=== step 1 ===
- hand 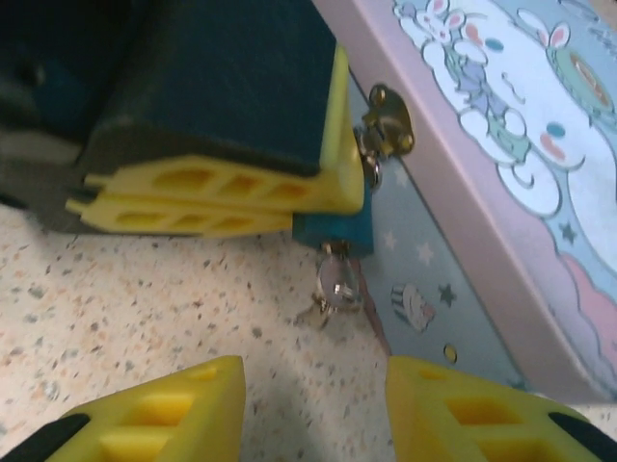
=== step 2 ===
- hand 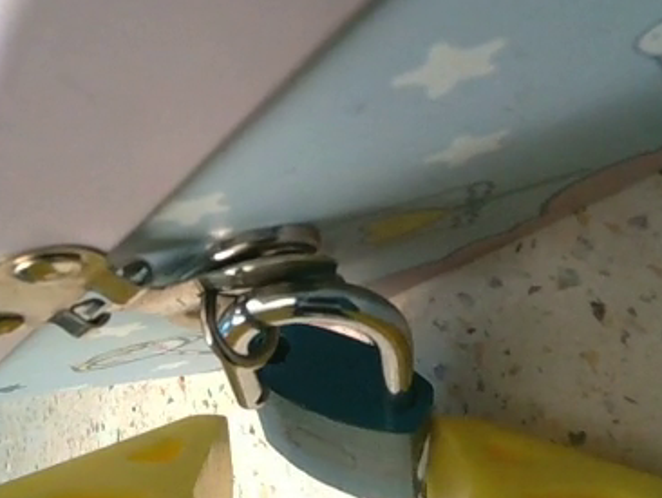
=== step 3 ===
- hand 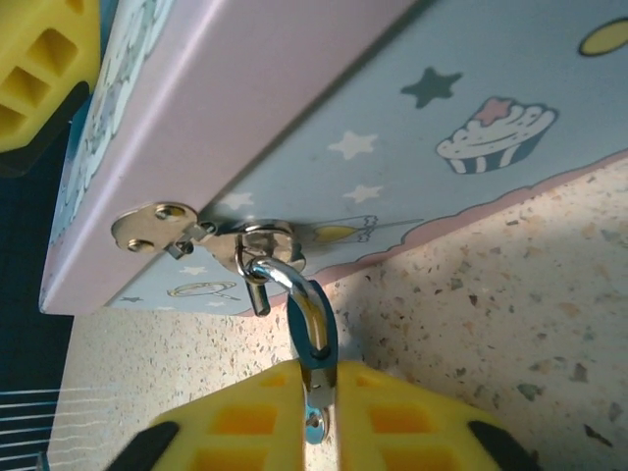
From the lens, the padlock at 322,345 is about 0.09 m away.
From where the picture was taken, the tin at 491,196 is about 0.08 m away.
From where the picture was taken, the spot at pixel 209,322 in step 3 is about 0.19 m away.
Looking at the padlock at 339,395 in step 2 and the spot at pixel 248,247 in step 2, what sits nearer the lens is the spot at pixel 248,247 in step 2.
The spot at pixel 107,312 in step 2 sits 0.08 m from the camera.
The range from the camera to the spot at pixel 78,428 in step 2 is 0.24 m.
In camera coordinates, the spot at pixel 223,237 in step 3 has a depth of 0.08 m.
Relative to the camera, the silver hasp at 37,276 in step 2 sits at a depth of 0.06 m.
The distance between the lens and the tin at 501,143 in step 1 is 0.10 m.
